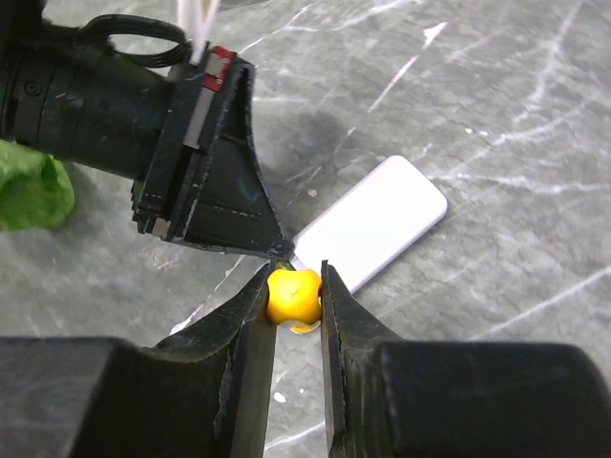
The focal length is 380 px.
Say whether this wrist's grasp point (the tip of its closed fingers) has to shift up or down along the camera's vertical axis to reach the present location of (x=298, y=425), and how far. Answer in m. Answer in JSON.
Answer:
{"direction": "down", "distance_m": 0.105}

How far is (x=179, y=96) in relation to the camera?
168mm

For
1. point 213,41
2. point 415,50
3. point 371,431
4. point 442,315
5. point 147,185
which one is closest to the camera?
point 371,431

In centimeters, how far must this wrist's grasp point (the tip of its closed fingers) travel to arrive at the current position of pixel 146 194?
8.4

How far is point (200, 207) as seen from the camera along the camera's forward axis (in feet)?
0.676

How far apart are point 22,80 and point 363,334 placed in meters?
0.169

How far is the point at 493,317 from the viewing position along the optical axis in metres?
0.235

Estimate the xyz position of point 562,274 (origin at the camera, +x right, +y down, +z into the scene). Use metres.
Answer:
(0.158, 0.030, 0.234)

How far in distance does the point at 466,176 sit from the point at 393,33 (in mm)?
135

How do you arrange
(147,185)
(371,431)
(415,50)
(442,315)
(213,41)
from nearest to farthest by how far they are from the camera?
(371,431) < (147,185) < (442,315) < (415,50) < (213,41)

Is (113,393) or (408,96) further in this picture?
(408,96)

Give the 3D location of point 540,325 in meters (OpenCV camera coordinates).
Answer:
(0.141, 0.061, 0.229)

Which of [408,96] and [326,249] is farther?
[408,96]

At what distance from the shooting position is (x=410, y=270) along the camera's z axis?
25.2 centimetres

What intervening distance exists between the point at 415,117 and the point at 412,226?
88 mm

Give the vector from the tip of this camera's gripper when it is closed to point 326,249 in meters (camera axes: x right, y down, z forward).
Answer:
(0.014, -0.003, 0.107)

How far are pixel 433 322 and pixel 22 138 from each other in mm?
242

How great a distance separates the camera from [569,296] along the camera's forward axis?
0.757 feet

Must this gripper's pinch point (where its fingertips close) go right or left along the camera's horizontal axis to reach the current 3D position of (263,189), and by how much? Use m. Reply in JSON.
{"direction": "left", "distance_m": 0.023}

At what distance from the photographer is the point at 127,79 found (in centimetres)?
17.1

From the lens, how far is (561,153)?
0.835 ft

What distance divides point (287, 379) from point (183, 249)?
0.211m

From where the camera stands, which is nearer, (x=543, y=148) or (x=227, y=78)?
(x=227, y=78)

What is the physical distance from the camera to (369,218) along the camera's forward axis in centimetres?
25.4

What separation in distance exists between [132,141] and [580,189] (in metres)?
0.272

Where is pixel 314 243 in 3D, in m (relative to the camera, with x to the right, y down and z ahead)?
(0.001, 0.012, 0.258)

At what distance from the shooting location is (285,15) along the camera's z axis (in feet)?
1.071
